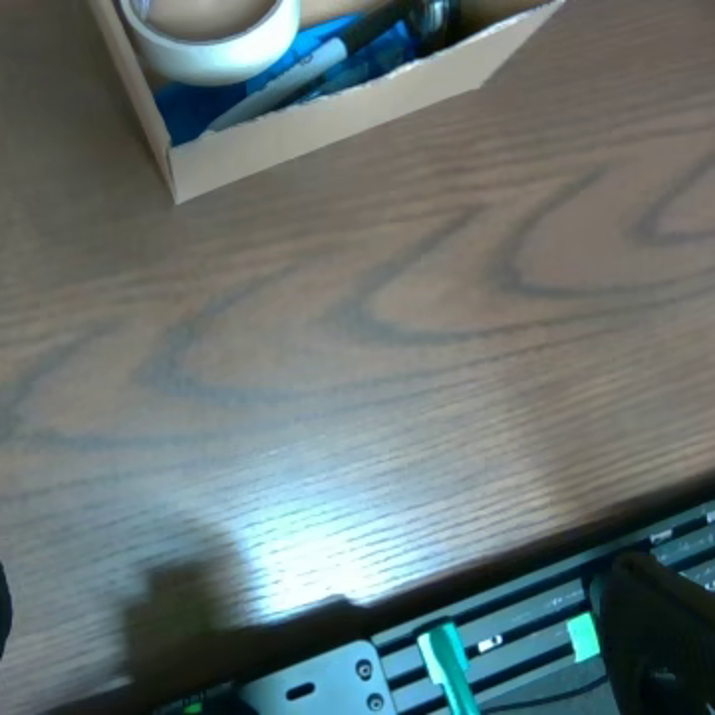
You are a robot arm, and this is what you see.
Q1. If the image were mistakenly rotated 180 degrees, which side of centre would the blue package @ [195, 106] land on, right or left?
A) left
B) right
A1. B

Q2. For the quickest grab of the blue package @ [195, 106], should the gripper parked at the left or right edge of the picture be used?
A) left
B) right
A2. A

